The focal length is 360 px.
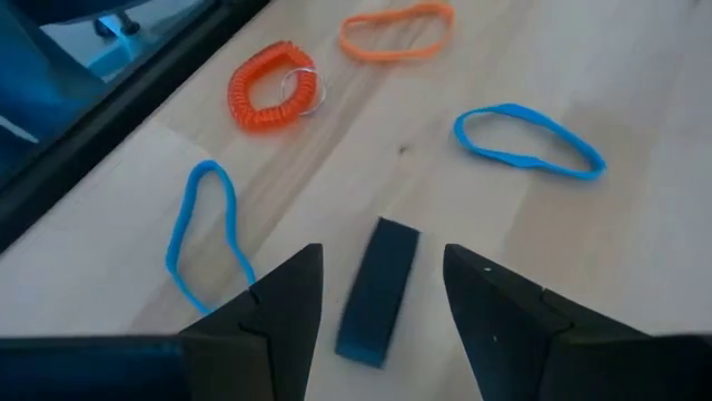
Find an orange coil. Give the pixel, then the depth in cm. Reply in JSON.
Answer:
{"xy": [273, 82], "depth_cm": 19.8}

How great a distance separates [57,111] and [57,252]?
81mm

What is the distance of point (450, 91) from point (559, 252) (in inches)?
3.94

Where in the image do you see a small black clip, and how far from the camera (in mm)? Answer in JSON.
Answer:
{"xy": [378, 286], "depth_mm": 142}

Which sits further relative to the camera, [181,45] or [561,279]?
[181,45]

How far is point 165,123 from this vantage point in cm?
18.7

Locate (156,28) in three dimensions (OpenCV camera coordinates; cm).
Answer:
(-60.7, -51.8, 109.4)

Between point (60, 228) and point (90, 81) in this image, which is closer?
point (60, 228)

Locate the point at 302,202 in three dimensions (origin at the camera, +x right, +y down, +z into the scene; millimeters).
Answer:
(-25, 2, 172)

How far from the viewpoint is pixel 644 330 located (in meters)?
0.153

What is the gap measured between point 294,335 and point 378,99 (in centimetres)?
15.2

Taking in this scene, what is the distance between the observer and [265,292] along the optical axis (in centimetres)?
7.3

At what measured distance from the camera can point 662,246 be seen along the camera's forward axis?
168 mm

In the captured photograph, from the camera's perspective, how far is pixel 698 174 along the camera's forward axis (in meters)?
0.185

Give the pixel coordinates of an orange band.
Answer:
[396, 31]

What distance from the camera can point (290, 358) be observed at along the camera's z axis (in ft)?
0.232

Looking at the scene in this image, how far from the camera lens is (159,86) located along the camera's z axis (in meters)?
0.196

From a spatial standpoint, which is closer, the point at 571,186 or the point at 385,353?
the point at 385,353

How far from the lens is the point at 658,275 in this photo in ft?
0.534

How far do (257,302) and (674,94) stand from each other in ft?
0.845
